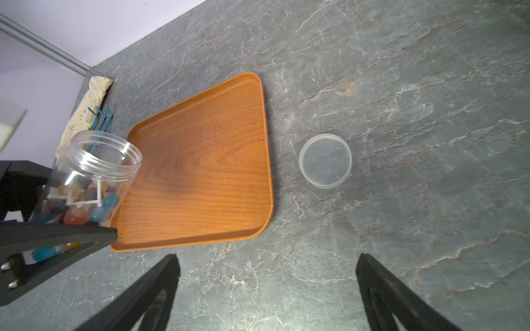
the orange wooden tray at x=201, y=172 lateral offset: Left 9.9 cm
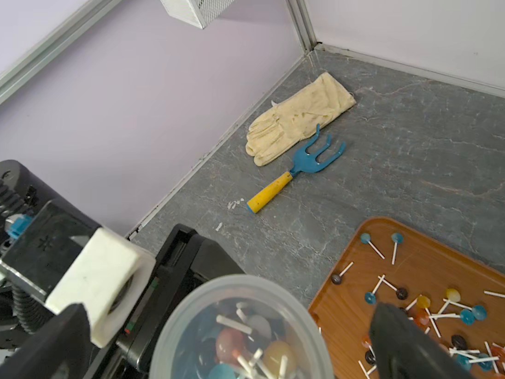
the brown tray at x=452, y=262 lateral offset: Right 29.4 cm
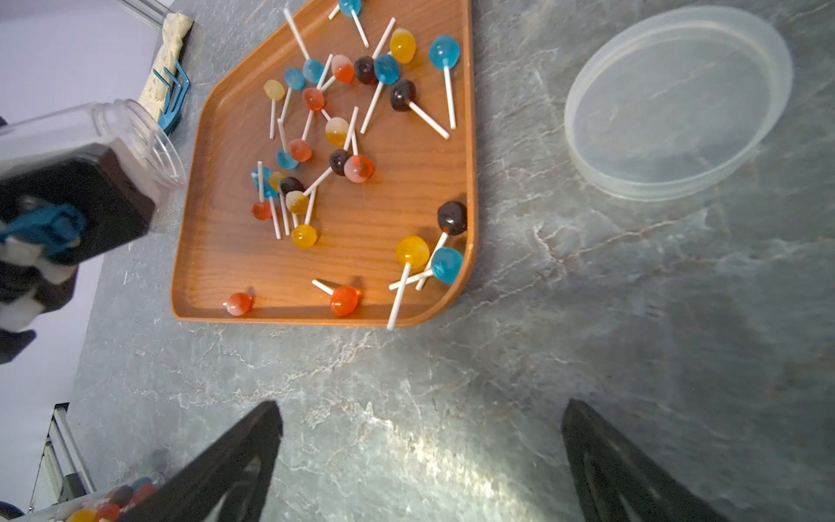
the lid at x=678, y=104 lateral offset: Right 8.6 cm
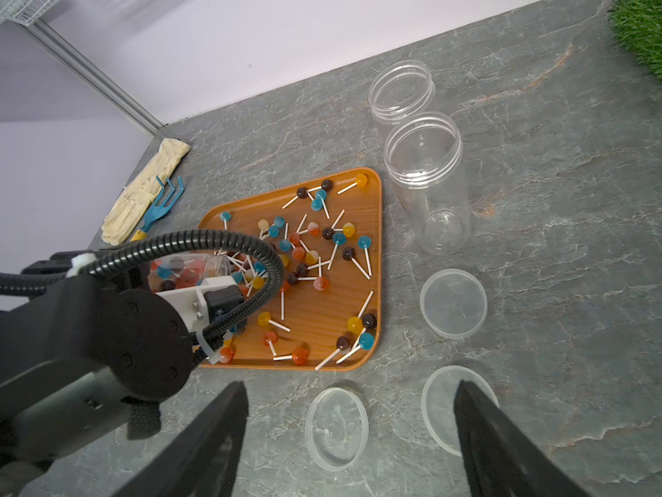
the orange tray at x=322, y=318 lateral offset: Left 2.9 cm
